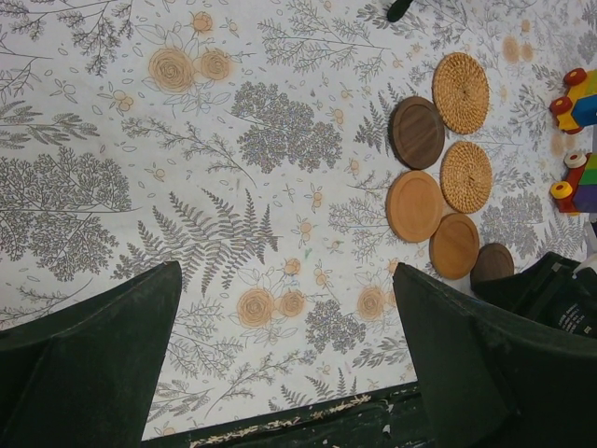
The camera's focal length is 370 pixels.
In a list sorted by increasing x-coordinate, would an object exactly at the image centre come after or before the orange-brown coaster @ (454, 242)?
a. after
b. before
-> b. before
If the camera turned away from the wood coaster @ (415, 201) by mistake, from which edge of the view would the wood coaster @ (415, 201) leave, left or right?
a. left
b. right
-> b. right
